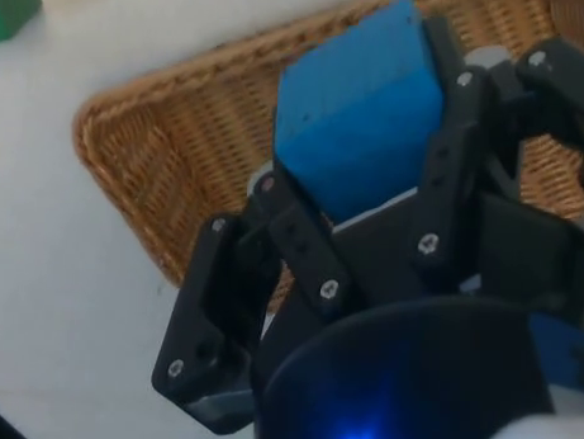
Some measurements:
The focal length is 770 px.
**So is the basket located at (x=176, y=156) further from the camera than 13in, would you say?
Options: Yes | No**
Yes

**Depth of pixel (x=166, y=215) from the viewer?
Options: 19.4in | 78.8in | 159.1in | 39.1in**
19.4in

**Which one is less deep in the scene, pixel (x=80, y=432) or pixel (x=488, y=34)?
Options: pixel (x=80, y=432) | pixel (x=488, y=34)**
pixel (x=488, y=34)

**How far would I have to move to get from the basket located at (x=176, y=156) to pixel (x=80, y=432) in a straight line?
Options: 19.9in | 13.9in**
13.9in

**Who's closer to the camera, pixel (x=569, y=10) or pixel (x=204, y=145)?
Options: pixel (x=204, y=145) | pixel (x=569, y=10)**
pixel (x=569, y=10)

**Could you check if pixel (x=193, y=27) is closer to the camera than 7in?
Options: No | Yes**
No

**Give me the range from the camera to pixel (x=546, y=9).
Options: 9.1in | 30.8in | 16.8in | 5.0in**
16.8in

